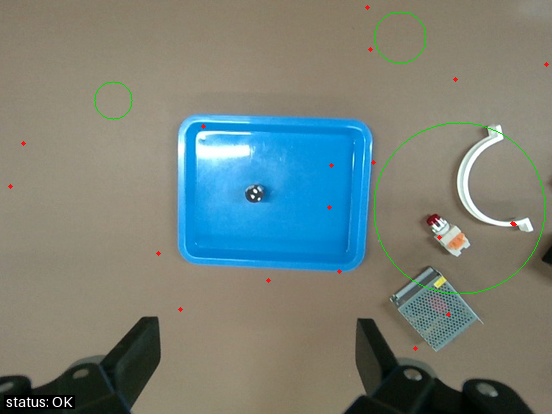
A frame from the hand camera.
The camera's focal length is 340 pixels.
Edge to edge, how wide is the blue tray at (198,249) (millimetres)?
Something like 335 mm.
